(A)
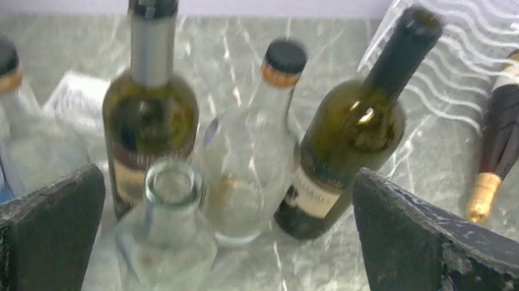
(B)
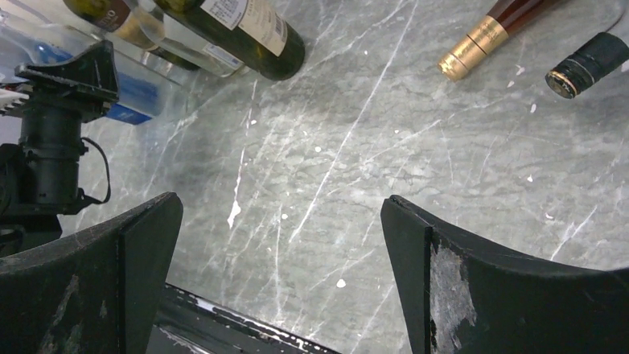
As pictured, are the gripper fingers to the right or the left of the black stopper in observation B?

Left.

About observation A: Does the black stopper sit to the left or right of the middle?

Left.

